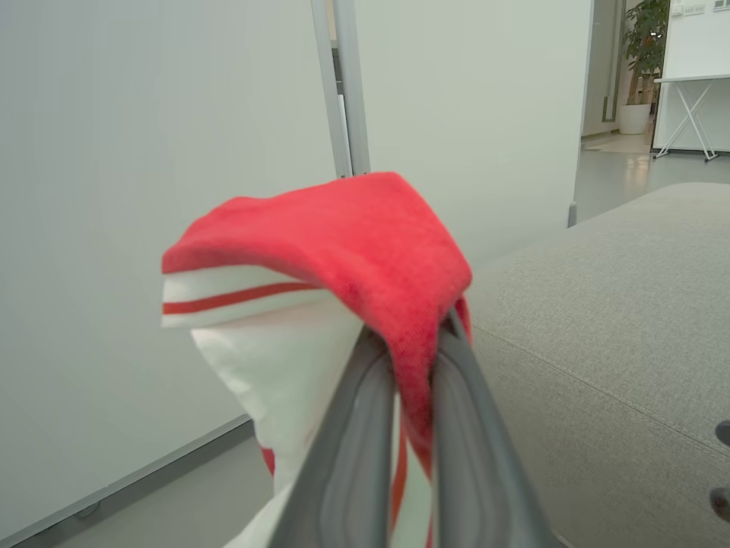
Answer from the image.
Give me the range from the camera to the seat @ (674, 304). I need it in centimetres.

42.9

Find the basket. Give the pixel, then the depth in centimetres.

Not found

